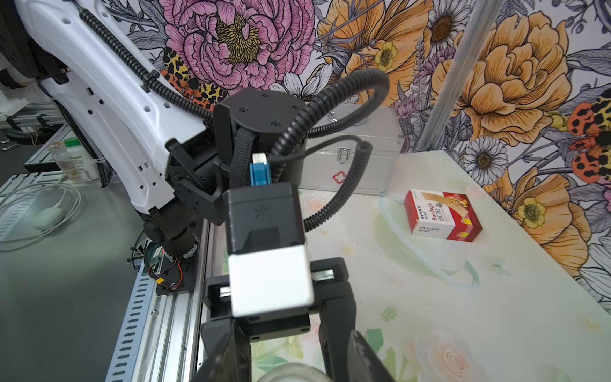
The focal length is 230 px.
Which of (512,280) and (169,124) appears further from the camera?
(512,280)

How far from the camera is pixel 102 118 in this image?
0.987 feet

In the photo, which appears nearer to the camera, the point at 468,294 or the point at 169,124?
the point at 169,124

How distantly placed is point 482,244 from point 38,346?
882mm

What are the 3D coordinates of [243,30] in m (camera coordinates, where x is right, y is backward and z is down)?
(-0.146, -0.555, -0.343)

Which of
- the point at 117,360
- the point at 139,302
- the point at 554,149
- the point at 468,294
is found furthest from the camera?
the point at 554,149

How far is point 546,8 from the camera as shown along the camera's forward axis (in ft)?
1.741

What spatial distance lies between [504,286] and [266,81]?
0.683 metres

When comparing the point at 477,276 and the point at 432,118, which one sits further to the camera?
the point at 432,118

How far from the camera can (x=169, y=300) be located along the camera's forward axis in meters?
0.418

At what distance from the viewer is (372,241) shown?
1.767ft

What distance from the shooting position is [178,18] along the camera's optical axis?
51.7 centimetres

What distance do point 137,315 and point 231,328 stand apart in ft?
1.301

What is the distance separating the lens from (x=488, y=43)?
644 millimetres

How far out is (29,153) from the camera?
715 millimetres

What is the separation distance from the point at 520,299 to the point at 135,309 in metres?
0.726

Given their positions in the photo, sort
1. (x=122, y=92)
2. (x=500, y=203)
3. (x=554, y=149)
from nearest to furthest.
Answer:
(x=122, y=92), (x=554, y=149), (x=500, y=203)

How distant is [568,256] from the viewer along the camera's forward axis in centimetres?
50.6

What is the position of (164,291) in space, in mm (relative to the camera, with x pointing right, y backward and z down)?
(-270, -421, 180)

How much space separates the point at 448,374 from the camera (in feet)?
1.198

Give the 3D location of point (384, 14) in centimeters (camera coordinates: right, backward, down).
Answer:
(18.6, -59.9, -38.9)

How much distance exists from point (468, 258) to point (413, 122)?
1.446ft

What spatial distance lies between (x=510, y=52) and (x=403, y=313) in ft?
2.004
